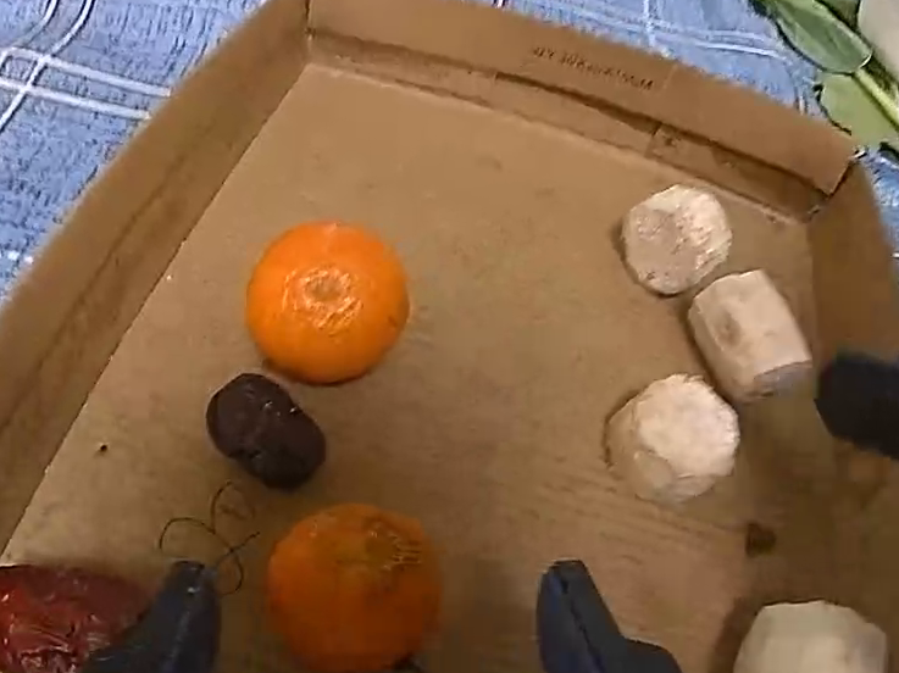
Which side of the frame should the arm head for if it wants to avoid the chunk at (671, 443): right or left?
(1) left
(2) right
1

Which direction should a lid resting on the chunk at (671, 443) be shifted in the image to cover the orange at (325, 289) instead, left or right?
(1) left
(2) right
1

